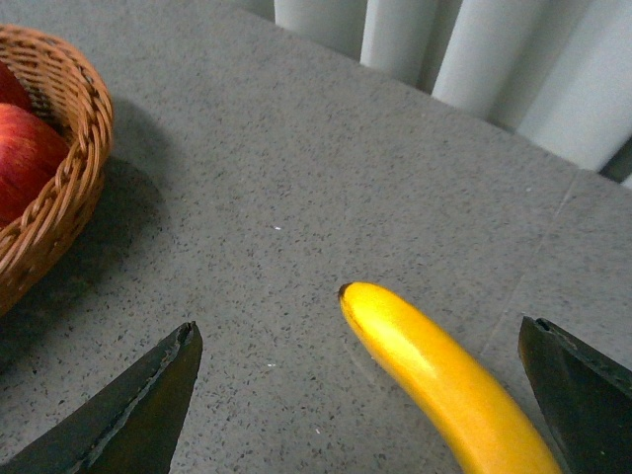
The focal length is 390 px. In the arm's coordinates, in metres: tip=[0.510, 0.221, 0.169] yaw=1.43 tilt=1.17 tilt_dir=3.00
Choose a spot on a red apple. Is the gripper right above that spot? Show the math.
Red apple: at (34, 148)
Spot straight below the gripper: (329, 435)
Offset right in the picture ≈ -0.173 m
Offset up in the picture ≈ 0.135 m
Picture right, in the arm's axes = (cos(yaw), sin(yaw)) = (cos(1.43), sin(1.43)) = (0.140, 0.990)
Picture up, in the arm's axes = (-sin(yaw), cos(yaw)) = (-0.990, 0.140)
Move = offset right * picture right + offset up * picture up = -0.173 * (0.140, 0.990) + 0.135 * (-0.990, 0.140) = (-0.158, -0.152) m
Goal = tip + move = (0.510, 0.221) + (-0.158, -0.152) = (0.352, 0.069) m
Distance to move = sqrt((-0.158)^2 + (-0.152)^2) = 0.219 m
Lined up (within 0.02 m)? 0.219 >= 0.02, so no
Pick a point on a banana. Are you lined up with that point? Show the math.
Banana: at (490, 436)
Spot straight below the gripper: (329, 435)
Offset right in the picture ≈ 0.068 m
Offset up in the picture ≈ -0.009 m
Picture right, in the arm's axes = (cos(yaw), sin(yaw)) = (cos(1.43), sin(1.43)) = (0.140, 0.990)
Picture up, in the arm's axes = (-sin(yaw), cos(yaw)) = (-0.990, 0.140)
Move = offset right * picture right + offset up * picture up = 0.068 * (0.140, 0.990) + (-0.009) * (-0.990, 0.140) = (0.018, 0.066) m
Goal = tip + move = (0.510, 0.221) + (0.018, 0.066) = (0.528, 0.287) m
Distance to move = sqrt(0.018^2 + 0.066^2) = 0.068 m
Lined up (within 0.02 m)? 0.068 >= 0.02, so no
